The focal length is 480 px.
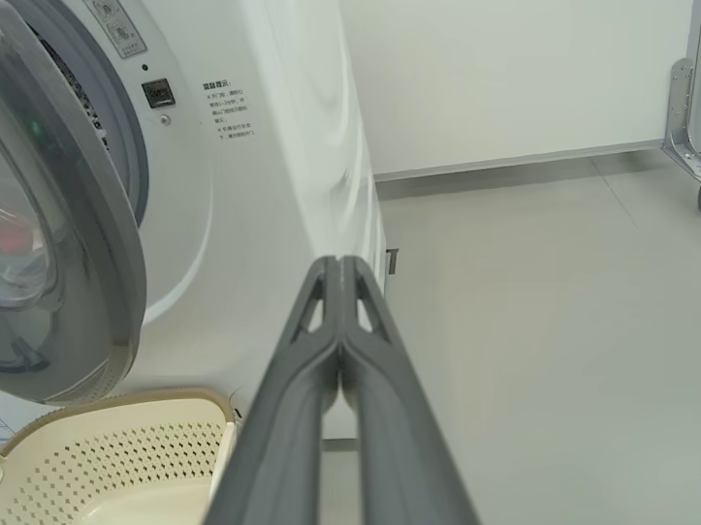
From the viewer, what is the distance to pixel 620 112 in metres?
0.913

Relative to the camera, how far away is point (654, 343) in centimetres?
63.9

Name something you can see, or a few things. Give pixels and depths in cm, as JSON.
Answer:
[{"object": "door", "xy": [88, 266], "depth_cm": 28.2}]

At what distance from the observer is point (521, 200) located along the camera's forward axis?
1.004 meters

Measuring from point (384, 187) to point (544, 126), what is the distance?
378 millimetres

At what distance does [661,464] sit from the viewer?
50.5cm

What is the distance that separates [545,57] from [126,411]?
0.873 m

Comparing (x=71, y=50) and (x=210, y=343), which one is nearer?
(x=71, y=50)

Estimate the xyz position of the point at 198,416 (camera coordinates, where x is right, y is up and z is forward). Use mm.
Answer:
(-174, -177, 533)

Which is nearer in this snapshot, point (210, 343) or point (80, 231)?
point (80, 231)

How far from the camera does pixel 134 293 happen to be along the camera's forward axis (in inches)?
11.93

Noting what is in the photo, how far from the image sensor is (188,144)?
1.257 ft

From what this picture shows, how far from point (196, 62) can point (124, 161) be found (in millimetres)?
120

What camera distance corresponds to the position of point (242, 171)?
1.248ft

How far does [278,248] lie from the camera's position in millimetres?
420

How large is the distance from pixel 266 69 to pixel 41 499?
0.530 metres

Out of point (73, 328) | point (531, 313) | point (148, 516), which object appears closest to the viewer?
point (73, 328)

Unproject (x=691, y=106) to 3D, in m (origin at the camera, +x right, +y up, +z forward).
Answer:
(0.624, 0.287, 0.896)
